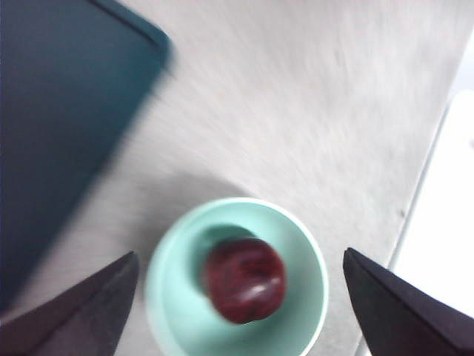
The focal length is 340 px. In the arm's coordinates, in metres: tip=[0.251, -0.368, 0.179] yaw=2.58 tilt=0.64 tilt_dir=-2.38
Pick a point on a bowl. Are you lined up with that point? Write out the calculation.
Bowl: pixel (169, 277)
Spot straight below the gripper: (215, 263)
Gap right in the picture ≈ -0.032 m
Gap up in the picture ≈ -0.009 m
Picture right, in the arm's axes = (cos(yaw), sin(yaw)) = (cos(2.58), sin(2.58)) = (-0.846, 0.533)
Picture up, in the arm's axes = (-sin(yaw), cos(yaw)) = (-0.533, -0.846)
Move = gap right * picture right + gap up * picture up = -0.032 * (-0.846, 0.533) + (-0.009) * (-0.533, -0.846) = (0.032, -0.009) m
Goal = tip + move = (0.251, -0.368) + (0.032, -0.009) = (0.283, -0.377) m
Distance to move = sqrt(0.032^2 + (-0.009)^2) = 0.033 m
Lined up (within 0.02 m)? 0.033 >= 0.02, so no
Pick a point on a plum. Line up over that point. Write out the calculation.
Plum: pixel (246, 279)
Spot straight below the gripper: (215, 263)
Gap right in the picture ≈ 0.020 m
Gap up in the picture ≈ -0.011 m
Picture right, in the arm's axes = (cos(yaw), sin(yaw)) = (cos(2.58), sin(2.58)) = (-0.846, 0.533)
Picture up, in the arm's axes = (-sin(yaw), cos(yaw)) = (-0.533, -0.846)
Move = gap right * picture right + gap up * picture up = 0.020 * (-0.846, 0.533) + (-0.011) * (-0.533, -0.846) = (-0.011, 0.020) m
Goal = tip + move = (0.251, -0.368) + (-0.011, 0.020) = (0.240, -0.348) m
Distance to move = sqrt((-0.011)^2 + 0.020^2) = 0.023 m
Lined up before moving (within 0.02 m)? 0.023 >= 0.02, so no
